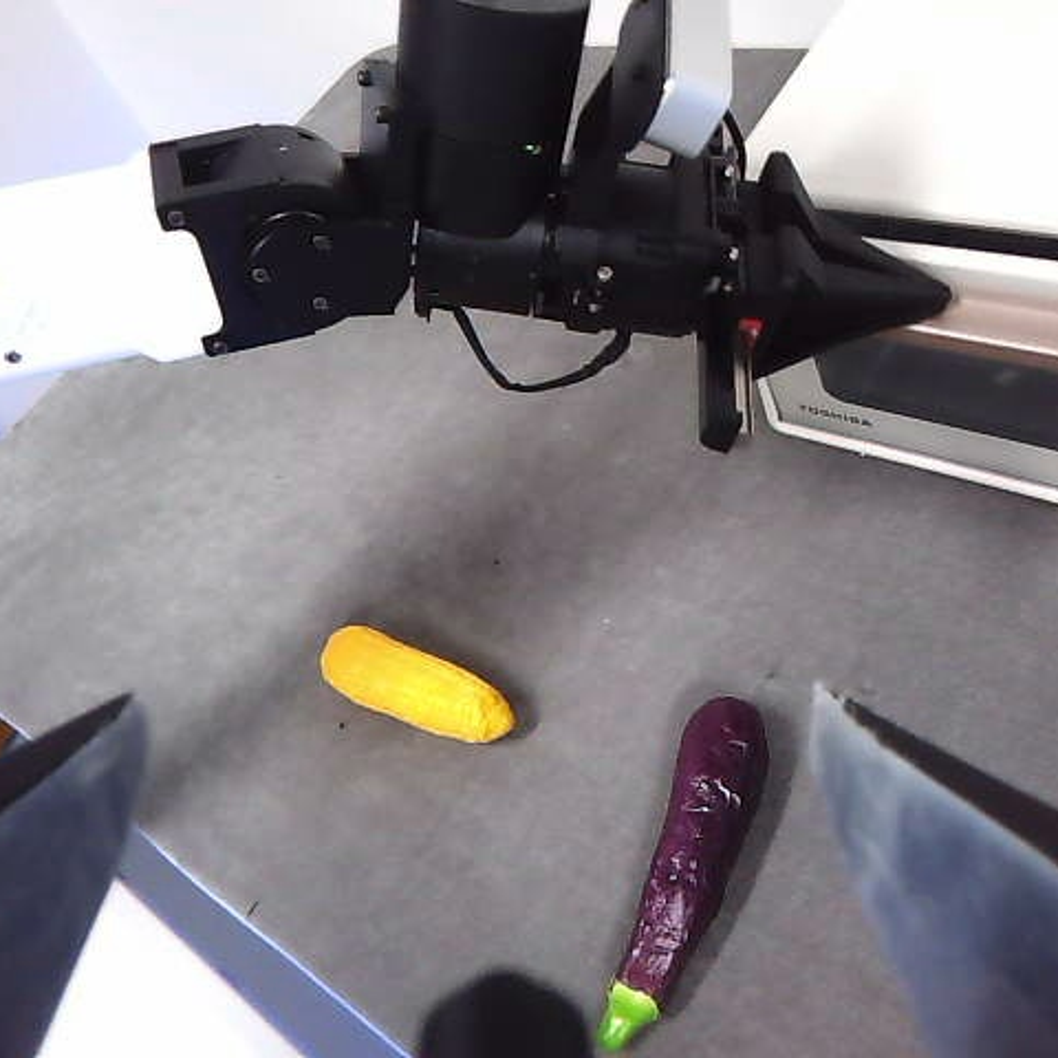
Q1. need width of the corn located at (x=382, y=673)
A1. I'd say 4.1 cm.

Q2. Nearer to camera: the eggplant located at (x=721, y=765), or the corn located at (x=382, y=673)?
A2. The eggplant is closer.

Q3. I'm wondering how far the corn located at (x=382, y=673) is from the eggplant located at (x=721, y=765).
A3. approx 20.2 cm

